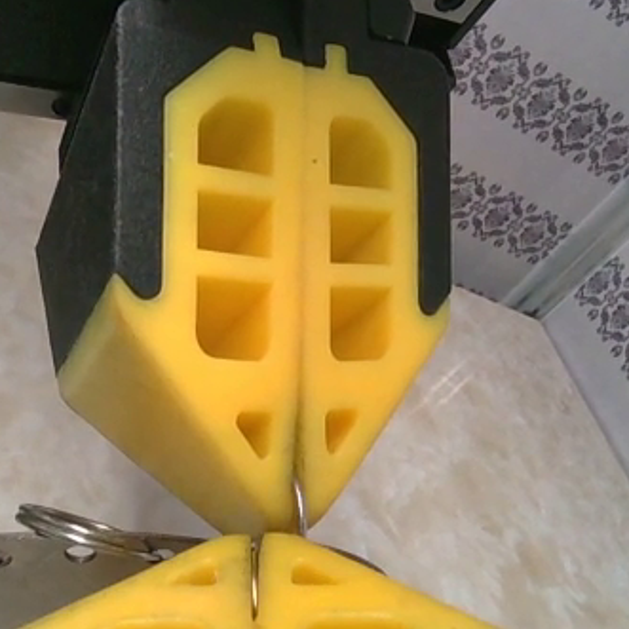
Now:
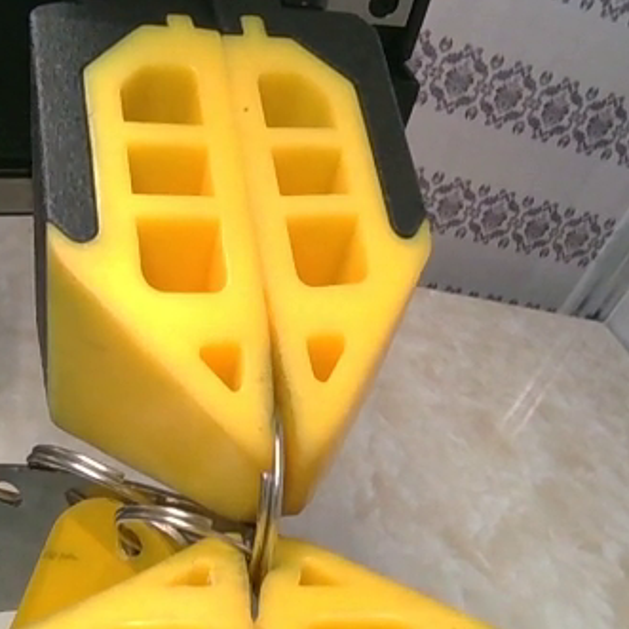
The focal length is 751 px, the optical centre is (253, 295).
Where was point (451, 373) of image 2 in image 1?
hidden
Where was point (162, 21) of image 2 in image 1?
moved
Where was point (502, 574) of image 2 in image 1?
[407, 542]
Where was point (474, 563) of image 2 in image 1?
[383, 526]
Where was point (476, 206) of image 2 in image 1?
hidden
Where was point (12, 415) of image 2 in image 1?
out of view
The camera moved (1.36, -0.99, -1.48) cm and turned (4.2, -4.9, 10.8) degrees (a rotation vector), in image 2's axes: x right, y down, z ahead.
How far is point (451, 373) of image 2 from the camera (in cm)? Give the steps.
In image 1: hidden, so can't triangulate
Depth: about 67.6 cm
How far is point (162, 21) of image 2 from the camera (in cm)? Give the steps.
In image 1: it moved, so can't triangulate
Depth: about 10.5 cm
